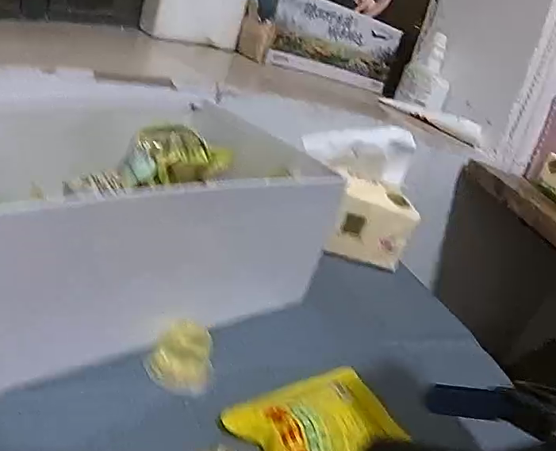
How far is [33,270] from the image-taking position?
0.214 metres

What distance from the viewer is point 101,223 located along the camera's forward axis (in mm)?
231

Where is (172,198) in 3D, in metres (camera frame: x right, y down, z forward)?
(-0.055, -0.015, 0.256)

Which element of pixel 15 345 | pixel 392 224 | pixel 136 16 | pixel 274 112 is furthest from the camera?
pixel 136 16

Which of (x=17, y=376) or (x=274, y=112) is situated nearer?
(x=17, y=376)

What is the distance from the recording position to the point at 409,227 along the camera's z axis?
51.4 cm

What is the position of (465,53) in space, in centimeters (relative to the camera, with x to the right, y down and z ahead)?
(37.5, -35.4, 87.8)

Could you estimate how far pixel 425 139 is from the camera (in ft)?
2.421

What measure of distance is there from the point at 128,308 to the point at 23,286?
75 mm

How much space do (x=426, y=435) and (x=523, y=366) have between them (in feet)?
3.886

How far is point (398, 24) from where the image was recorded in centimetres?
102.6

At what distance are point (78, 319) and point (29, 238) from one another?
0.068m

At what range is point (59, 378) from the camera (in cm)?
26.0

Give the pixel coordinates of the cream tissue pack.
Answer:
[370, 227]

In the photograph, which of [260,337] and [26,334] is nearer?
[26,334]

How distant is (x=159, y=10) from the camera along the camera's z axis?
2.652 feet

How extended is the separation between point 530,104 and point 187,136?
2.287 feet

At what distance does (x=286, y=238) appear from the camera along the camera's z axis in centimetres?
35.5
